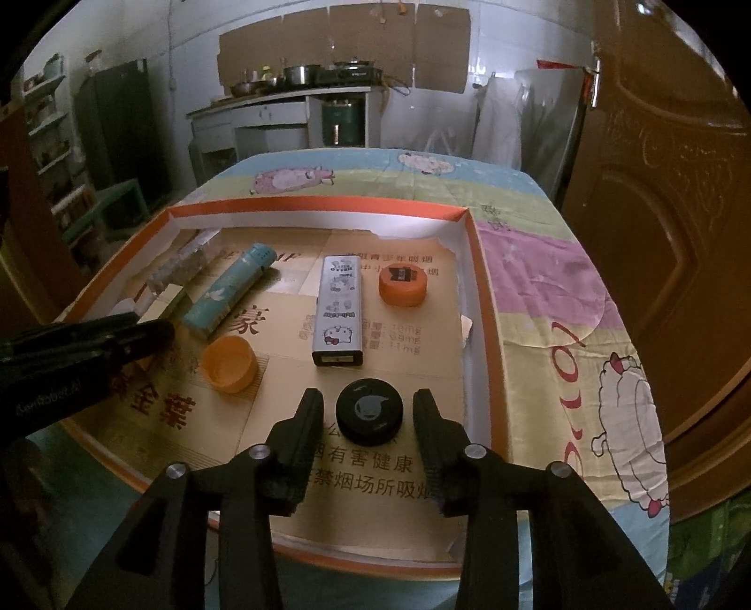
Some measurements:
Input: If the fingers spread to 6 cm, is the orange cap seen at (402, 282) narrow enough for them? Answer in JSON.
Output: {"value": true}
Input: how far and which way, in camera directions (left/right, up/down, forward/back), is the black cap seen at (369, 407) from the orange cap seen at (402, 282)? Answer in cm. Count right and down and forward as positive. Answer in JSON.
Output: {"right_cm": -2.0, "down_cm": 6.0, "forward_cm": -5.1}
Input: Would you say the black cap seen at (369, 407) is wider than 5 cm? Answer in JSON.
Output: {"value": false}
